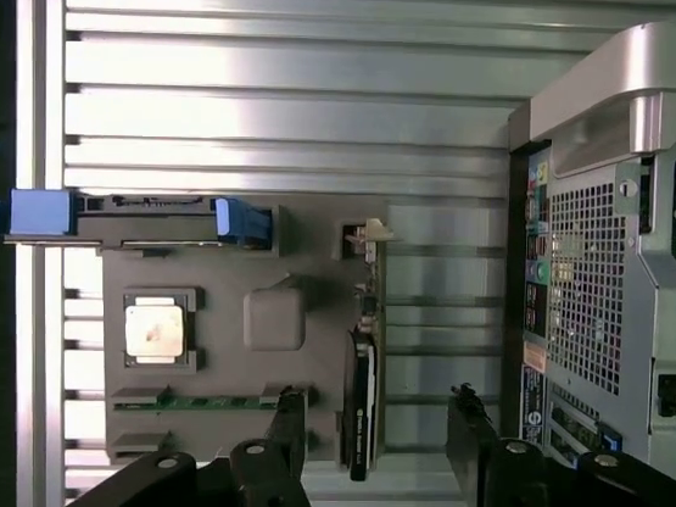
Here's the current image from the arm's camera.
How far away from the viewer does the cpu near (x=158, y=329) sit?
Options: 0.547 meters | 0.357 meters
0.357 meters
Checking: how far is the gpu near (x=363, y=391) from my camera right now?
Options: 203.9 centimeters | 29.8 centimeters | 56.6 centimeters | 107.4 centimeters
29.8 centimeters
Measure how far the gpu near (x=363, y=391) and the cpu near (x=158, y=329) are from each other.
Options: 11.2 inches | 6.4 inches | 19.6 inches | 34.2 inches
6.4 inches
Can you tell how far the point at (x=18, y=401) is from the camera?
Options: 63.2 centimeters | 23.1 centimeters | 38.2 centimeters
38.2 centimeters
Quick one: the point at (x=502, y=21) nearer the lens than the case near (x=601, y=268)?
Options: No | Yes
No
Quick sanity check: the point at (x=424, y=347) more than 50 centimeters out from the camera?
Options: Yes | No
No
